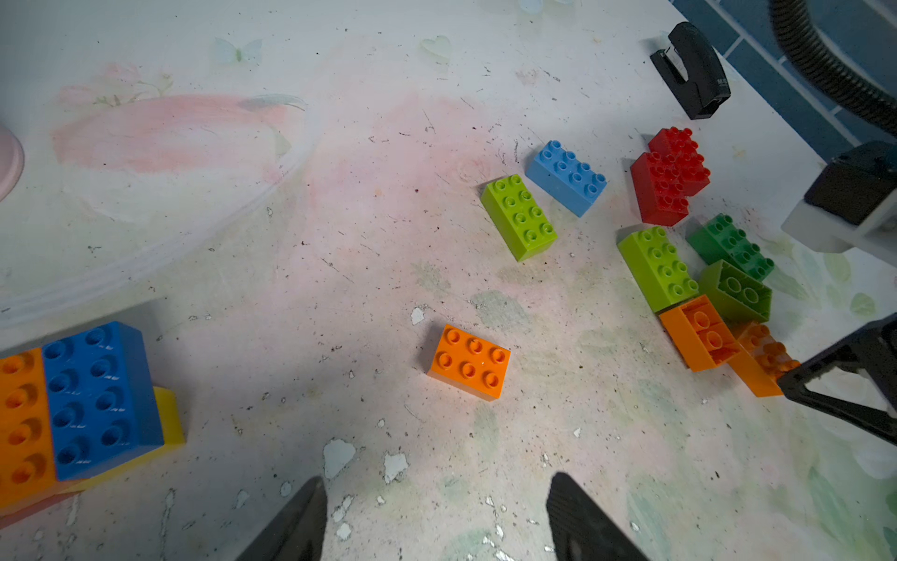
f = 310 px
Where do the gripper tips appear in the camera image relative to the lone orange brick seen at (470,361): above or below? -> below
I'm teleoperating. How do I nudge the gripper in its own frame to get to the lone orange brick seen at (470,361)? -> right by 2.1cm, then down by 3.6cm, then forward by 10.1cm
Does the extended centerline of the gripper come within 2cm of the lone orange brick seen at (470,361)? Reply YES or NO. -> NO
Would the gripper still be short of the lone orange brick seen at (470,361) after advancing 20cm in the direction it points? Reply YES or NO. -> NO
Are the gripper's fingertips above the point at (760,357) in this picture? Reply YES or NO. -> NO
